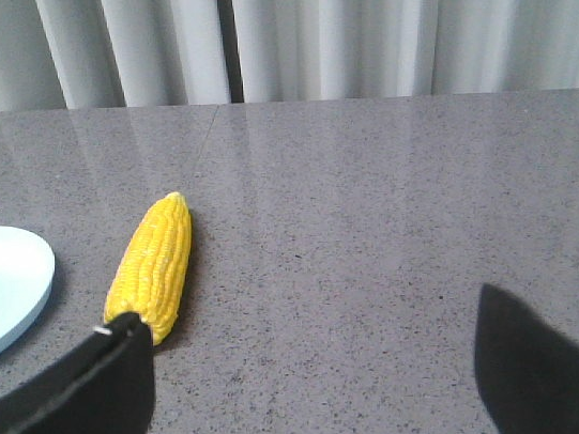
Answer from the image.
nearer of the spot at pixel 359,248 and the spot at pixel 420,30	The spot at pixel 359,248
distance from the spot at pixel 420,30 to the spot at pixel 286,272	43.0 cm
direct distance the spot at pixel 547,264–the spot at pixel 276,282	22.7 cm
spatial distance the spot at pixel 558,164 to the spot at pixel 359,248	26.9 cm
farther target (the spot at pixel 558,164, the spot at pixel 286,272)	The spot at pixel 558,164
